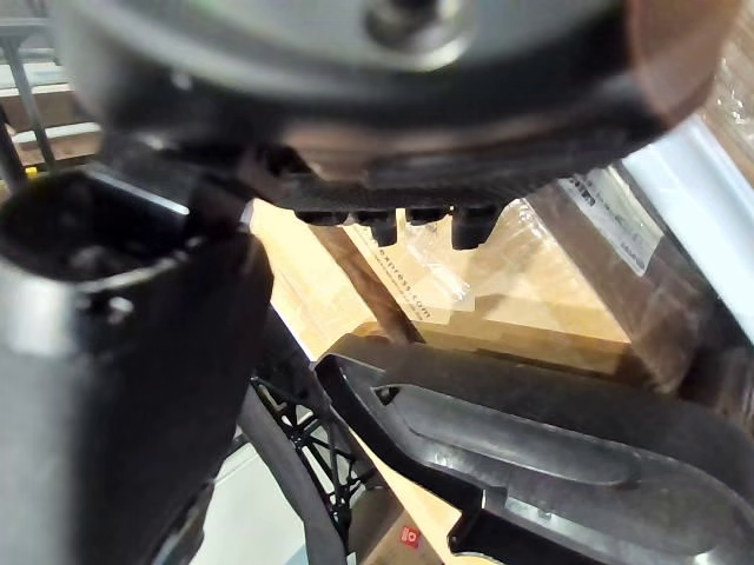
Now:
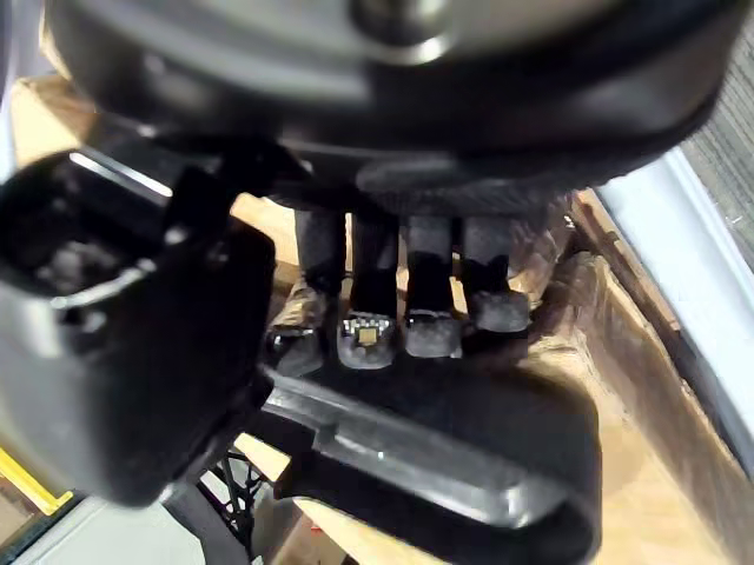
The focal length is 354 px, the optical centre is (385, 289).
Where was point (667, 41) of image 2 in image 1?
on the gripper
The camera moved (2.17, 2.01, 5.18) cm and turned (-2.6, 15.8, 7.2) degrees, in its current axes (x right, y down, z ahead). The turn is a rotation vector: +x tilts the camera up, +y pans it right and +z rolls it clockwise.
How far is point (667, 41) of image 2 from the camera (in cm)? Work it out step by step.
In image 1: it moves with the camera, so can't triangulate
Depth by eye ≈ 4.3 cm
